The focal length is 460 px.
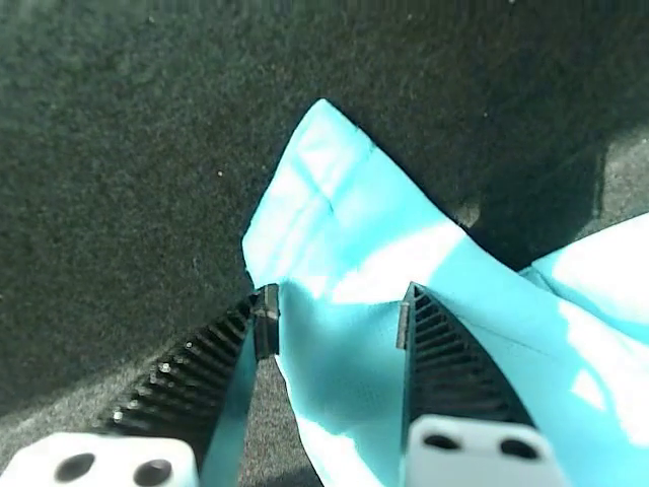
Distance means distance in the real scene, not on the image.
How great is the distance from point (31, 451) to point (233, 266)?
0.227 feet

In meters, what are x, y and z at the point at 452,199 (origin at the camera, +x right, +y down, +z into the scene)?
(0.038, -0.010, 0.126)

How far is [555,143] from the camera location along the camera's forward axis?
0.120 meters

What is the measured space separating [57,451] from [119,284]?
6.6 cm

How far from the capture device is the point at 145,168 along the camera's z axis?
119 millimetres

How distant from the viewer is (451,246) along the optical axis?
4.93 inches

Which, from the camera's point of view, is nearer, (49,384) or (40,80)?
(40,80)

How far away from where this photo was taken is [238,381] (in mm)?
104

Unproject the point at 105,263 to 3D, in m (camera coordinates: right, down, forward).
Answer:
(-0.059, 0.007, 0.131)

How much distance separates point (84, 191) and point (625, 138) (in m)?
0.141

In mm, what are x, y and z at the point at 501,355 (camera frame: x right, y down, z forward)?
(54, 34, 133)

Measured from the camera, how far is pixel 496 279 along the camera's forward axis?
0.127m

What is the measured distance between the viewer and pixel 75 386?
153 mm

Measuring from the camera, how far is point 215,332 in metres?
0.111

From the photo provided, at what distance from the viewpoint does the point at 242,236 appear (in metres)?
0.130

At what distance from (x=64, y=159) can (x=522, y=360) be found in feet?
0.445

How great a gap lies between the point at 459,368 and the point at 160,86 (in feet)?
0.307

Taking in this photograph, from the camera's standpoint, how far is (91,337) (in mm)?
143

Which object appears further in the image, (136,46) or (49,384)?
(49,384)

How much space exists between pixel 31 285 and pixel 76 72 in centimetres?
6.4
